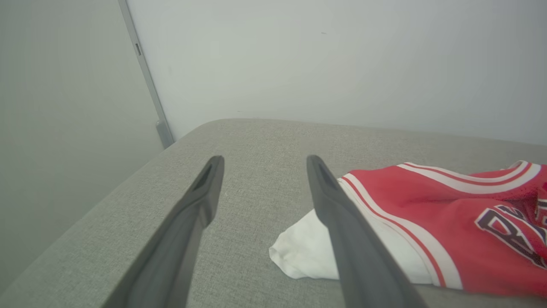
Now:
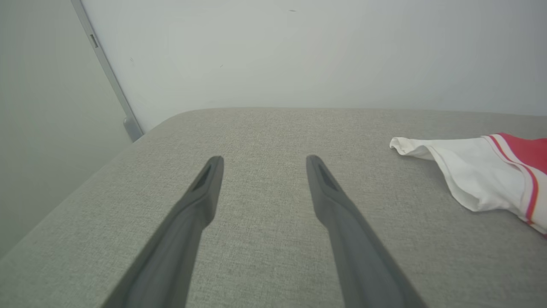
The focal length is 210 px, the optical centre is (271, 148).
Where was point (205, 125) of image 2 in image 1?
[238, 134]
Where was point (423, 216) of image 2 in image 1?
hidden
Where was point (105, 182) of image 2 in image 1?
[151, 179]
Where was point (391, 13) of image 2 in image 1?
[418, 40]
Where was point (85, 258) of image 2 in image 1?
[138, 244]
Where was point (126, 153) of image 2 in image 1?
[167, 154]
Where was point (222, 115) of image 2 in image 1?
[252, 126]
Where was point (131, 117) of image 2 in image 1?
[163, 120]
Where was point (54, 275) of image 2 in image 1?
[110, 256]
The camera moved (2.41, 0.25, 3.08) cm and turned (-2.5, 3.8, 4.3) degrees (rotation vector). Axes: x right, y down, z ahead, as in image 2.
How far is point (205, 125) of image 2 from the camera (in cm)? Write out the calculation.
Same point in image 1: (238, 134)
Lens distortion: small
Without the rotation = (238, 134) rotated by (2.5, -3.8, -4.3) degrees = (222, 128)
Shift in x = 222 - 205 = 17 px
Pixels from centre = 222 - 271 = -49 px
Depth = (focal length * move right - pixels from centre * move ahead) / shift = (210 * 2.41 - (-49) * 3.08) / 17 = (506.1 - (-150.92)) / 17 = 657.02 / 17 = 38.6 cm
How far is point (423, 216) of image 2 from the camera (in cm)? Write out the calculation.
Same point in image 1: hidden, so can't triangulate
Depth by eye: about 18.4 cm
